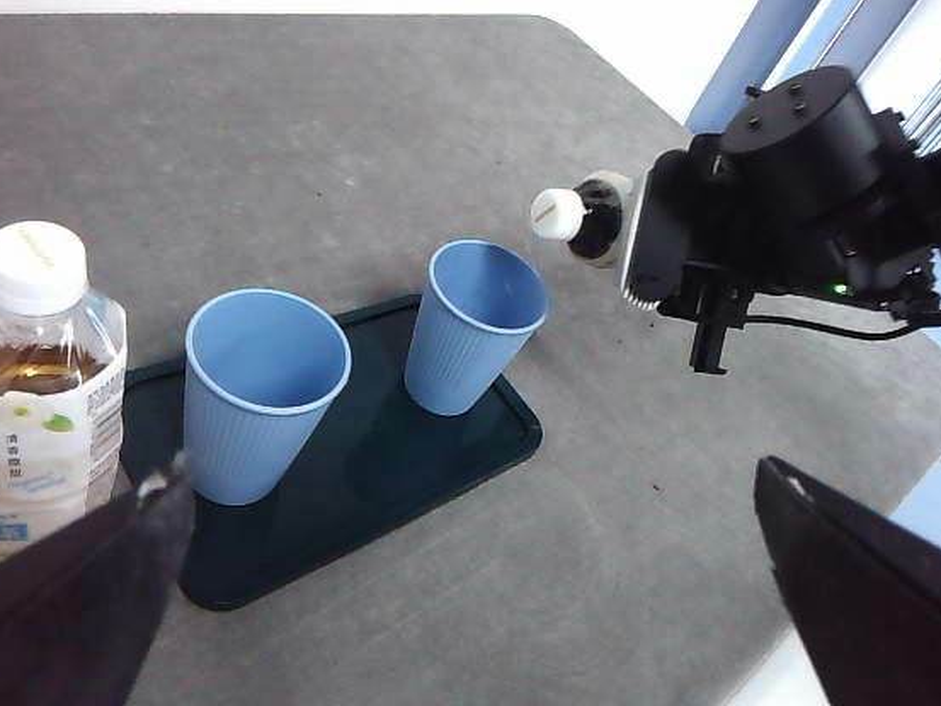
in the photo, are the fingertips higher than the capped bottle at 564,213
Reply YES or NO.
NO
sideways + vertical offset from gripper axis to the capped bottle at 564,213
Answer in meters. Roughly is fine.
right: 0.05 m, down: 0.04 m
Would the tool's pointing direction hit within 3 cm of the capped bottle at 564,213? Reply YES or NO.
NO
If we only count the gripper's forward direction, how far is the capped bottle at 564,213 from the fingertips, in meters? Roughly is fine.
0.32 m
